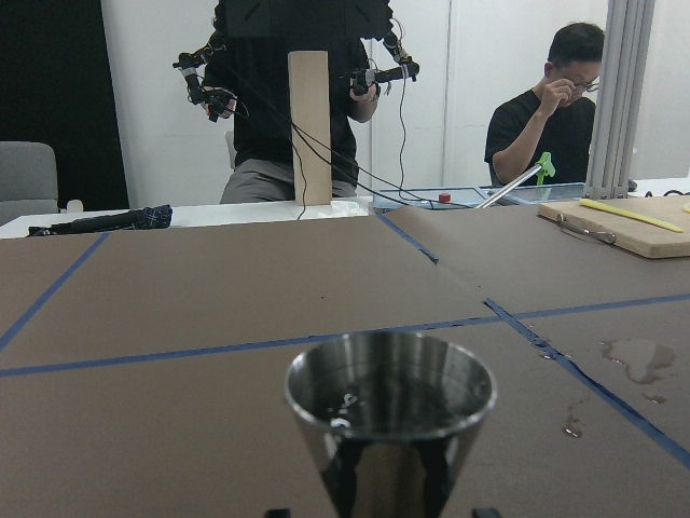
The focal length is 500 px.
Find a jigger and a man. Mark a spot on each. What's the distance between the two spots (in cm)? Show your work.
Jigger: pixel (391, 407), depth ≈ 13.4 cm
Man: pixel (250, 69), depth ≈ 157.2 cm
Difference across the image ≈ 71.2 cm
Depth difference = 157.2 − 13.4 = 143.8 cm
Total distance = √(difference across the image² + depth difference²) = √(71.2² + 143.8²) = 160.5 cm
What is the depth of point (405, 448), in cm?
11.0
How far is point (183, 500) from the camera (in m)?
0.236
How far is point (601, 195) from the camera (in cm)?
83.0
